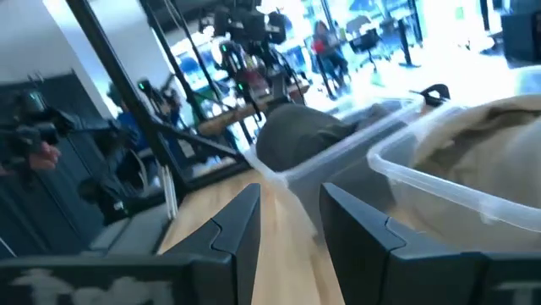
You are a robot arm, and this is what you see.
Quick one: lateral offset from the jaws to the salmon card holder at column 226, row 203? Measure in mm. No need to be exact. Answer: salmon card holder not visible
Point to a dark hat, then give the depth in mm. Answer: column 304, row 136, 445 millimeters
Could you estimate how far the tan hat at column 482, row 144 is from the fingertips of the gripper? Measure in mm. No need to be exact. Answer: ~261 millimeters
